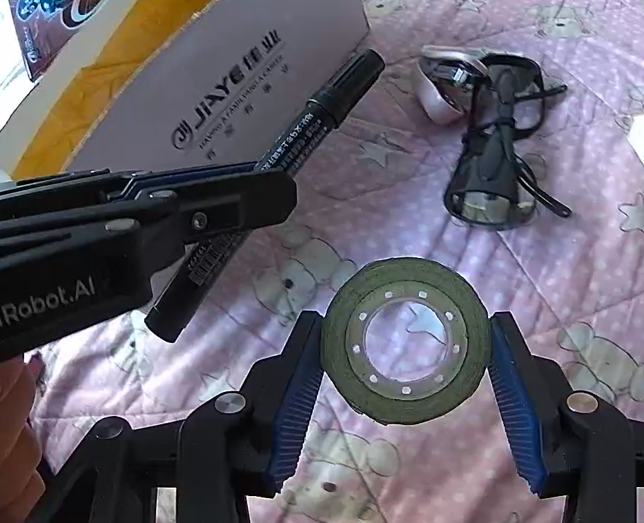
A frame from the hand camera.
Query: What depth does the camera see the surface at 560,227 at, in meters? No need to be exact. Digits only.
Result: 0.21
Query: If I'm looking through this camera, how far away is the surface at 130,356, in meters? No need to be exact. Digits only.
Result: 0.28
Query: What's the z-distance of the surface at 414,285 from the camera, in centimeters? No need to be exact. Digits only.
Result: 12
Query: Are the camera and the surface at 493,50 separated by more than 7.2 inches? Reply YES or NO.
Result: YES.
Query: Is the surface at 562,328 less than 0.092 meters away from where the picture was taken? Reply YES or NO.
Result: NO.
